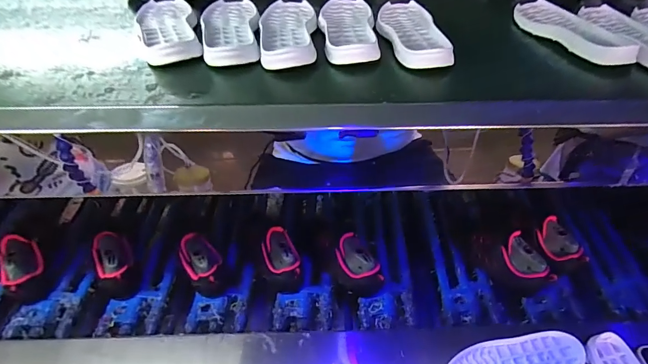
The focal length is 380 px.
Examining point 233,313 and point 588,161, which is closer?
point 233,313

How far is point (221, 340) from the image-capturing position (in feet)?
1.902

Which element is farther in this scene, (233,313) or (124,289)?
(124,289)

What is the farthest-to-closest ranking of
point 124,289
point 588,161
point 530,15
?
1. point 588,161
2. point 124,289
3. point 530,15

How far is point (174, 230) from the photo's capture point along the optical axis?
31.89 inches

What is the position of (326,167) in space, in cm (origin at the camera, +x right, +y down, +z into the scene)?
(1.2, -4.0, 107.1)

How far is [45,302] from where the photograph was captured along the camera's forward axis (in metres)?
0.683

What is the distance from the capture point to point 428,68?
46.8 cm

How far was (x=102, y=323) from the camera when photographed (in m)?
0.652

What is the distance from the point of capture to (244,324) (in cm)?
65.0

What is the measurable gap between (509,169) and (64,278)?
0.978 meters

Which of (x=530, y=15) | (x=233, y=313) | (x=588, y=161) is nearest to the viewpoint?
(x=530, y=15)

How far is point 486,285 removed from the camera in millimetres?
652

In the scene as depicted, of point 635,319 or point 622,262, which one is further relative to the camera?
point 622,262

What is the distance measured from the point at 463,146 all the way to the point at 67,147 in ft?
2.978

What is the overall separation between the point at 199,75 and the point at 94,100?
11.2cm

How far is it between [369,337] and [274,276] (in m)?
0.190

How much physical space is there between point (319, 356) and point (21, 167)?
84.4 cm

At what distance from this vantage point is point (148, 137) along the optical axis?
80.0 centimetres

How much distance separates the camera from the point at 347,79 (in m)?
0.478

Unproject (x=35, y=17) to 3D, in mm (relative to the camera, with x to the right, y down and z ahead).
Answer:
(-438, -252, 630)

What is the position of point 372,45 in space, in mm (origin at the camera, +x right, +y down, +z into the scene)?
(62, -171, 476)

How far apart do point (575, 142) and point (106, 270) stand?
1109 millimetres
